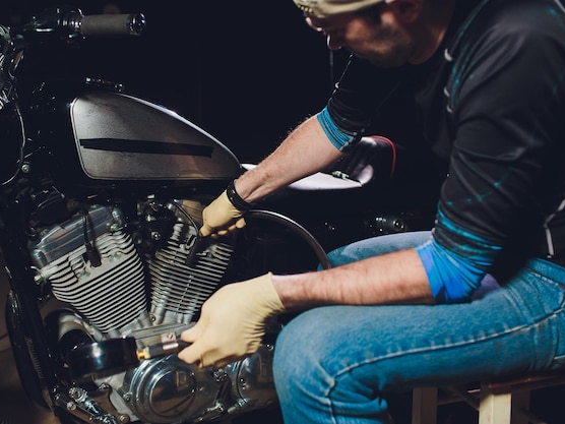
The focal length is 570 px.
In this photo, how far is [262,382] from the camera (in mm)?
1487

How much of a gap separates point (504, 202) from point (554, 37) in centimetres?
25

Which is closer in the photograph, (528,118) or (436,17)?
(528,118)

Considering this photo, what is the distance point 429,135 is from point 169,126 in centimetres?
58

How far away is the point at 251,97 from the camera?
3717 mm

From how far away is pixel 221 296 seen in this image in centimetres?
107

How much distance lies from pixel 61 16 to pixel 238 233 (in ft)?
2.13

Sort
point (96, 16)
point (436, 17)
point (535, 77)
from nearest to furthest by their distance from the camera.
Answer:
1. point (535, 77)
2. point (436, 17)
3. point (96, 16)

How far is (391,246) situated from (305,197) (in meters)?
0.27

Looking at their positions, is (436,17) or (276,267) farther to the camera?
(276,267)

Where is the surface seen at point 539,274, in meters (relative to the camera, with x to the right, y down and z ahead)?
(0.47, 0.11, 1.06)

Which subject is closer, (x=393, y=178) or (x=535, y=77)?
(x=535, y=77)

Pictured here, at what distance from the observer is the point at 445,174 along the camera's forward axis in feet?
4.61

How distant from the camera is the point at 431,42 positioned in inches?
40.3

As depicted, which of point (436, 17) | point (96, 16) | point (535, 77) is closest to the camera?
point (535, 77)

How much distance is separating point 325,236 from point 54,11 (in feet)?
2.84

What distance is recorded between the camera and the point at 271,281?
103cm

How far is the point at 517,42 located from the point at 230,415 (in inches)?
45.5

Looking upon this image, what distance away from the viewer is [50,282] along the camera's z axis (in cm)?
129

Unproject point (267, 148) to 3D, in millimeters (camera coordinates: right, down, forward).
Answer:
(-102, -433, 3899)

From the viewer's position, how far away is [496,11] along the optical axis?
0.90 meters

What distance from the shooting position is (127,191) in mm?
1323

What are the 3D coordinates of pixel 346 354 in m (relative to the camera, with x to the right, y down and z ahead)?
(0.11, 0.24, 0.94)
